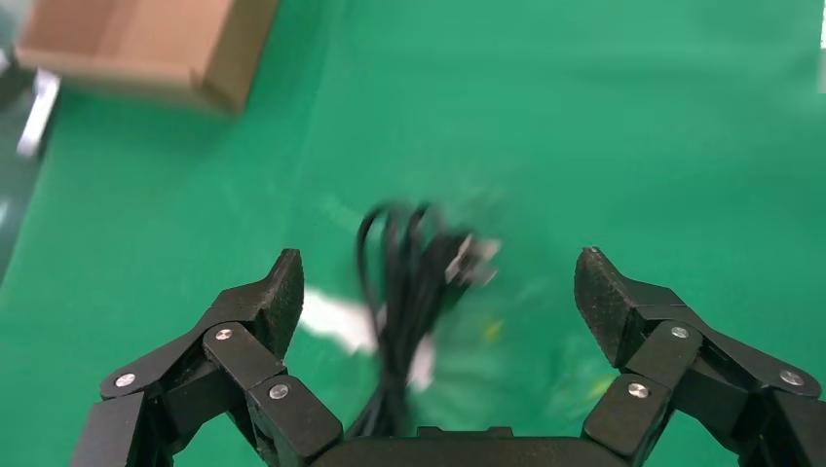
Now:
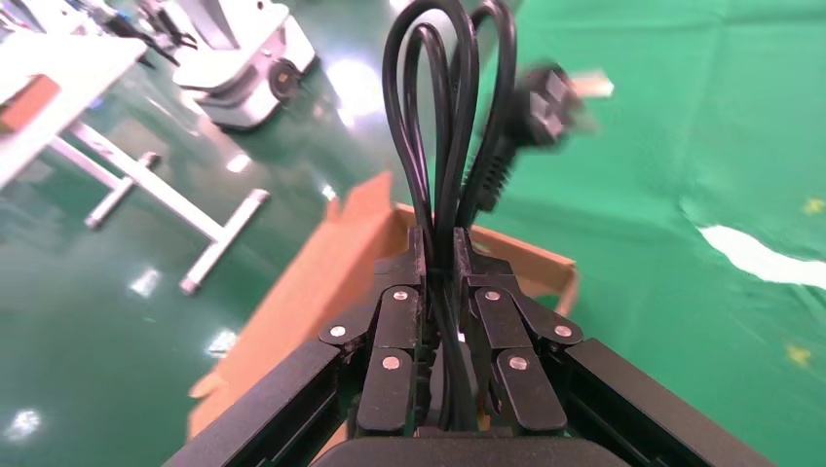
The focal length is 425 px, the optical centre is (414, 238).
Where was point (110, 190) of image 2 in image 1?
out of view
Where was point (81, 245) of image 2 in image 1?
out of view
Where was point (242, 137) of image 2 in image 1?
out of view
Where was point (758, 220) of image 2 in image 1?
out of view
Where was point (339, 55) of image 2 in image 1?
out of view
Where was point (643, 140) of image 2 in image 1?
out of view
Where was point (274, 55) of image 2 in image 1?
out of view
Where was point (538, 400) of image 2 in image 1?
on the gripper
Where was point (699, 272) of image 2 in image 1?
out of view
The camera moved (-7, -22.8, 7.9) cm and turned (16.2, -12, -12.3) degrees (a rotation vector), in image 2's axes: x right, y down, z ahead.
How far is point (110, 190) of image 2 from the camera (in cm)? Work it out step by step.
Match in image 1: out of view, so can't triangulate
Depth by eye ≈ 217.0 cm
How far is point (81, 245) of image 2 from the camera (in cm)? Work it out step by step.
Match in image 1: out of view, so can't triangulate
Depth by eye ≈ 199.8 cm
